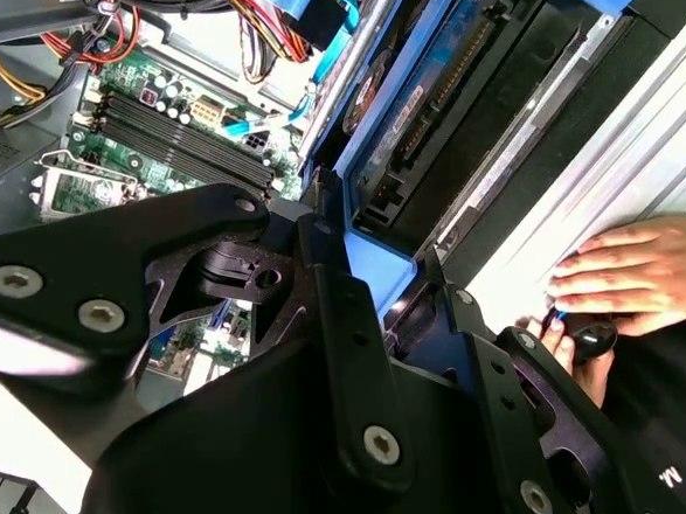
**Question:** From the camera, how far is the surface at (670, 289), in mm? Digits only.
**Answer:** 392

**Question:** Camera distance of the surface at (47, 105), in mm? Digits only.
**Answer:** 344

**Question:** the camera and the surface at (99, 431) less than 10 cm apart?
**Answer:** Yes

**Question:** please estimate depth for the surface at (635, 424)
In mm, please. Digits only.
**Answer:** 538

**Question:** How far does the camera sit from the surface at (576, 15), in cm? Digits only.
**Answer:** 10.9

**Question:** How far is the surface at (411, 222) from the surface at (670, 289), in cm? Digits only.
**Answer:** 36.6

